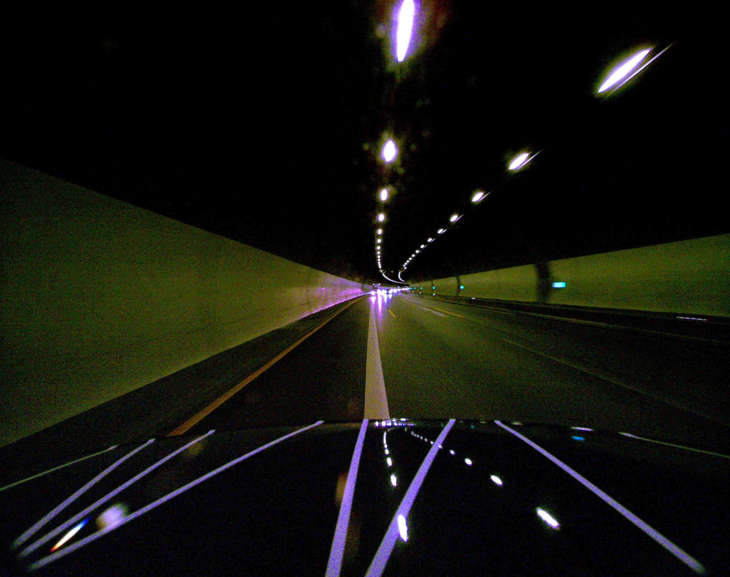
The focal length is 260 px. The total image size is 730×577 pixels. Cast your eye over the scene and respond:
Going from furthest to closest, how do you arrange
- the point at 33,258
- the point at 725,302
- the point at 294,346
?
the point at 725,302
the point at 294,346
the point at 33,258

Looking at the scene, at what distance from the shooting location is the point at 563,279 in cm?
1710

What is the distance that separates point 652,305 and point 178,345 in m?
17.8

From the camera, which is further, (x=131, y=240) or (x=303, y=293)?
(x=303, y=293)

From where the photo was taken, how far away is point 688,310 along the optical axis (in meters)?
10.2

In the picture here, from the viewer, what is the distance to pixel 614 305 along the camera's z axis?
520 inches

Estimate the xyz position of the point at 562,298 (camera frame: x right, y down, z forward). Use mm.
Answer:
(12988, 466, 17031)

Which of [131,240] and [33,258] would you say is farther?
[131,240]

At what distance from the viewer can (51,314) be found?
3270 millimetres

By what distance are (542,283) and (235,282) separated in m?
20.7

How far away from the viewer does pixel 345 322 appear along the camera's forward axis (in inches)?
510

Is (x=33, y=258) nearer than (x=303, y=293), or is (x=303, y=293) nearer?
(x=33, y=258)

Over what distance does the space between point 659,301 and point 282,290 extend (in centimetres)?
1668

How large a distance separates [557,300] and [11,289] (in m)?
22.3

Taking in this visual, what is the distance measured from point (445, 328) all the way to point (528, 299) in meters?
14.6

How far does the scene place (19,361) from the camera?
293 cm

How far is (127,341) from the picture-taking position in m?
4.23

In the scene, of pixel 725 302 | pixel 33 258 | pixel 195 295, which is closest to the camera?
pixel 33 258

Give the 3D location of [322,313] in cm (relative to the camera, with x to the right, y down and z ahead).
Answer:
(-297, 151, 1715)

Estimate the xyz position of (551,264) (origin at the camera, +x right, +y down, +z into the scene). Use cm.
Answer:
(1301, -191, 1802)

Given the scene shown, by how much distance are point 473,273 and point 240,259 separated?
98.9 feet

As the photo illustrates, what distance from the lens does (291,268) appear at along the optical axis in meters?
12.6

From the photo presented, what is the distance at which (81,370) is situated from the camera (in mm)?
3512
